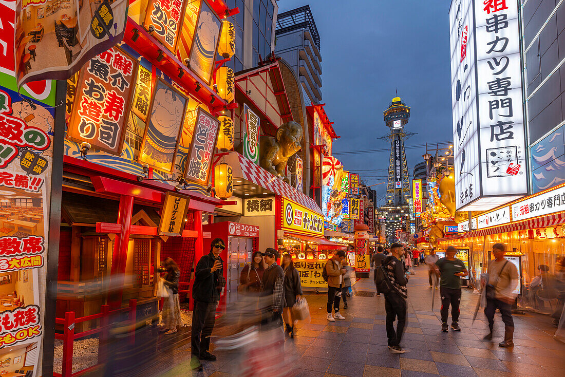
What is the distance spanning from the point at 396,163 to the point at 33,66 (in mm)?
68682

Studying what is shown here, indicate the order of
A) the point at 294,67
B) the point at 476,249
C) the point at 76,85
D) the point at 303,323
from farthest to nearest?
the point at 294,67
the point at 476,249
the point at 303,323
the point at 76,85

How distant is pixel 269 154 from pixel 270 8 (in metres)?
14.5

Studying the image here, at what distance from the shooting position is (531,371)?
18.1ft

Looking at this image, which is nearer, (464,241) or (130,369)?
(130,369)

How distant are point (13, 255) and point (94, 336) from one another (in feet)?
15.7

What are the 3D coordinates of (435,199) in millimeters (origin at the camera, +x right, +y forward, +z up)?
(16231, 34375, -1118)

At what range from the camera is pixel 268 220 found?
1475cm

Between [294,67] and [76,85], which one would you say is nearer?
[76,85]

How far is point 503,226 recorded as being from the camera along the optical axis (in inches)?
534

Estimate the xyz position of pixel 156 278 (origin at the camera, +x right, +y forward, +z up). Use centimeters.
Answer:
(-428, 1098, -304)

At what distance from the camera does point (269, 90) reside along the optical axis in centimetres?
1848

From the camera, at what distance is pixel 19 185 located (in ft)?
12.3

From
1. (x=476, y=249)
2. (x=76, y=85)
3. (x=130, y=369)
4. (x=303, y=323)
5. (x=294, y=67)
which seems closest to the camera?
(x=130, y=369)

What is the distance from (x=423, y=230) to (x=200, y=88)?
165ft

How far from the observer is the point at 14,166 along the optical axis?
12.2 feet

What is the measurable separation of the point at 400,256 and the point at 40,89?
779 cm

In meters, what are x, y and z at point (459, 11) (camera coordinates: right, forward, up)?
(11.00, 20.06, 10.97)

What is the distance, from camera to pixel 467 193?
1777 centimetres

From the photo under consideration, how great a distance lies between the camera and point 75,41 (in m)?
3.29

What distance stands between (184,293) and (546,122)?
48.3 ft

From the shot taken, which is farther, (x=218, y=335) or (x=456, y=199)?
(x=456, y=199)

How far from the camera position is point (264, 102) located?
1745 centimetres
